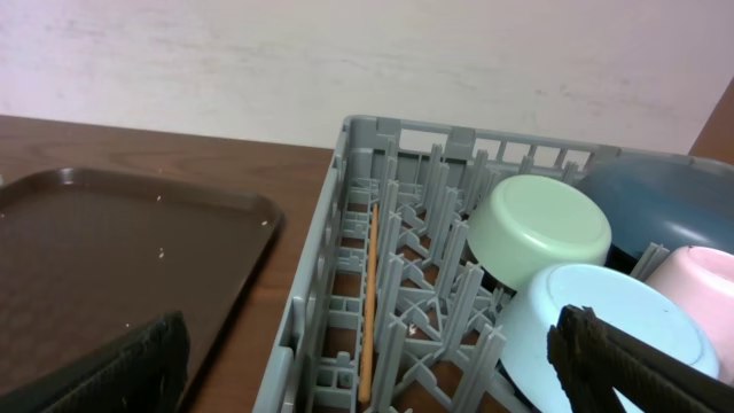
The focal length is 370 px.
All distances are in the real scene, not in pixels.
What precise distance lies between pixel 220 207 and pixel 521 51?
47.0cm

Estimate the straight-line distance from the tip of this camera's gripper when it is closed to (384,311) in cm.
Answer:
18.0

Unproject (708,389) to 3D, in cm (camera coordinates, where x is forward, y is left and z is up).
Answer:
(5.8, -5.4, -2.9)

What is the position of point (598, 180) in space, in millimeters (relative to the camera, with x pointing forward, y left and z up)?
(371, -236, 24)

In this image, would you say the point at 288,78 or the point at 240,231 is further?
the point at 288,78

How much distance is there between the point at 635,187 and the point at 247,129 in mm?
526

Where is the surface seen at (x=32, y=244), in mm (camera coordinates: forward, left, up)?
(345, 310, -38)

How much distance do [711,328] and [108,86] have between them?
29.67 inches

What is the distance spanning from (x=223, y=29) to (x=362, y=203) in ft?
1.078

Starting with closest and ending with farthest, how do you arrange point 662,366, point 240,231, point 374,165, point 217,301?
1. point 662,366
2. point 217,301
3. point 240,231
4. point 374,165

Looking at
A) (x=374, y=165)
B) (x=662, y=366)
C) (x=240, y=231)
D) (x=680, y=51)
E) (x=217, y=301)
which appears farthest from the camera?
(x=680, y=51)

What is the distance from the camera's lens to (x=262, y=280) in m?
0.344

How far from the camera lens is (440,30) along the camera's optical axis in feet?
1.735

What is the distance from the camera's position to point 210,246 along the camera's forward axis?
0.372 metres

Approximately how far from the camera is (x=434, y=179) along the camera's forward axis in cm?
45.2

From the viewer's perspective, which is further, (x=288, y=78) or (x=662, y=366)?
(x=288, y=78)

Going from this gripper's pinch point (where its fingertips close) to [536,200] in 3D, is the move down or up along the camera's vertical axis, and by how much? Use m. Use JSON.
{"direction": "up", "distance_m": 0.039}

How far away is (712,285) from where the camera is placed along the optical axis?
9.15 inches

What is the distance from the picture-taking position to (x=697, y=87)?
1.844 feet

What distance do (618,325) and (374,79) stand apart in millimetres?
456

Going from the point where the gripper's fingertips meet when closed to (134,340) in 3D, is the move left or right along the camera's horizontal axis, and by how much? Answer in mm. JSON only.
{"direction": "left", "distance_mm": 48}

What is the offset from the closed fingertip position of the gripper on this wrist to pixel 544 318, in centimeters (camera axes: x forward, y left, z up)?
(12.4, -10.7, -3.2)

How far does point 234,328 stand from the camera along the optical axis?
0.294 m

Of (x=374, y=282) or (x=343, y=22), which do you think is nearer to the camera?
(x=374, y=282)

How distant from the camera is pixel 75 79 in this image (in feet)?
1.871

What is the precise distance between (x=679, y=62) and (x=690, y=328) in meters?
0.518

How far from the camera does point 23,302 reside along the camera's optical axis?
0.953 ft
